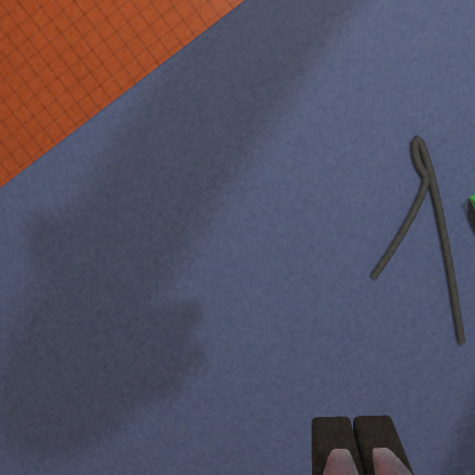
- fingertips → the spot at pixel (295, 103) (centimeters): 31
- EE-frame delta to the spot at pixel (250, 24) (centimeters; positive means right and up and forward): -4, 16, 29
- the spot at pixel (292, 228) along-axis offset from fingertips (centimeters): 30
